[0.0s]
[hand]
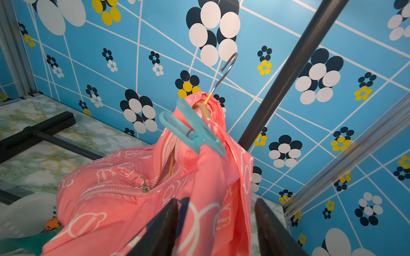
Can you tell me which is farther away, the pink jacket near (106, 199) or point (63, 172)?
point (63, 172)
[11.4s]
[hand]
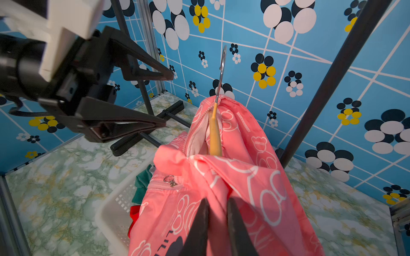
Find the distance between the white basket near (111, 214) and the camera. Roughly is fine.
35 centimetres
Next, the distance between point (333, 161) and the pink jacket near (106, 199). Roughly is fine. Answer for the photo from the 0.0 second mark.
66 centimetres
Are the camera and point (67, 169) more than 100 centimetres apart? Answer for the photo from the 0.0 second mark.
no
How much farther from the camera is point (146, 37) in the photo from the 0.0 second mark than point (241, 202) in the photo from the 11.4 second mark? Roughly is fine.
35 centimetres
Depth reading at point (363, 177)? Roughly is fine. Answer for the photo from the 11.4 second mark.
51 centimetres
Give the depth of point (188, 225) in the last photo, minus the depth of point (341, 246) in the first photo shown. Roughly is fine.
-31 centimetres
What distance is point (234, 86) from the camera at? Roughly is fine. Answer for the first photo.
46 centimetres
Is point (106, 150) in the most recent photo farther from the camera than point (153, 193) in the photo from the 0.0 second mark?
yes
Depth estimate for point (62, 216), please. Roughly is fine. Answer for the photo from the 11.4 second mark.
41 centimetres
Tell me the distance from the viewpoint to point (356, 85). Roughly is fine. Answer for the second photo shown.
40 centimetres
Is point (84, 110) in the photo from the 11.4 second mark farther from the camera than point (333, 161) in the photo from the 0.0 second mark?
no
